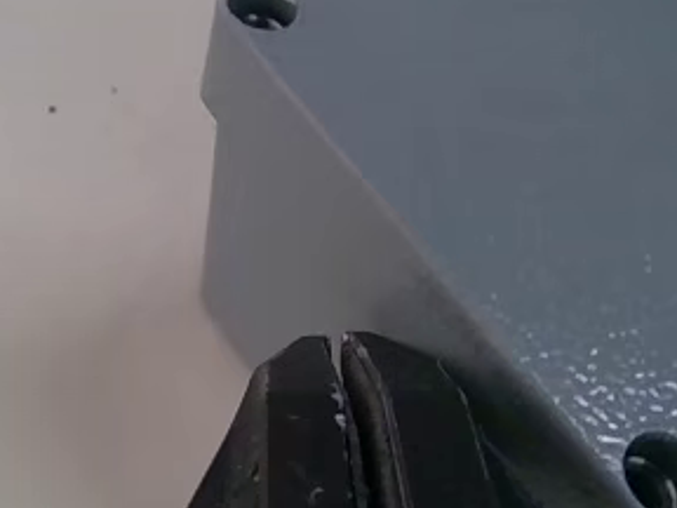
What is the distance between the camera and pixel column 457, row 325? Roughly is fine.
Maybe 3 inches.
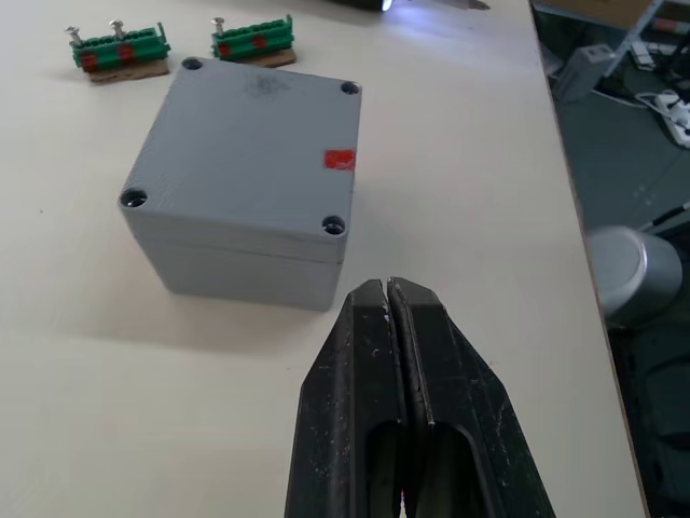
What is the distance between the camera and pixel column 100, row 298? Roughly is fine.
Maybe 7 inches.
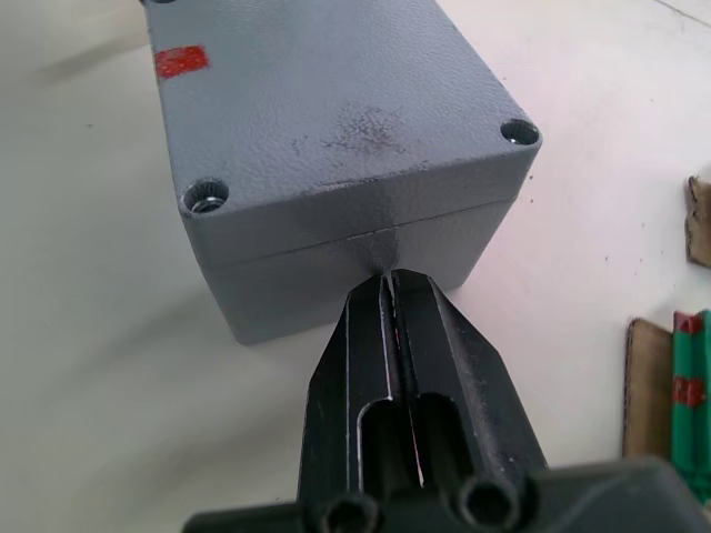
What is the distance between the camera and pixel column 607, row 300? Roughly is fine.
Maybe 5 inches.
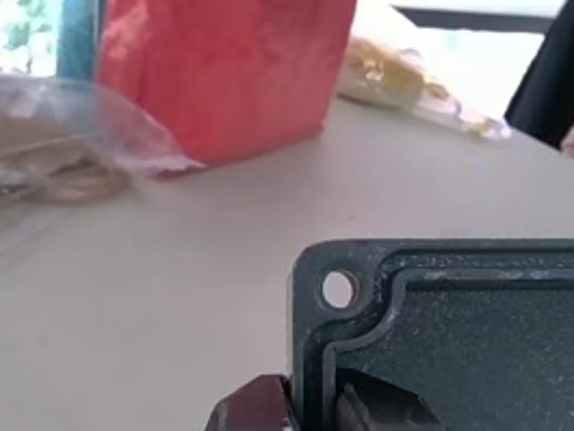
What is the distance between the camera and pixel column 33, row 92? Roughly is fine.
Maybe 20 inches.
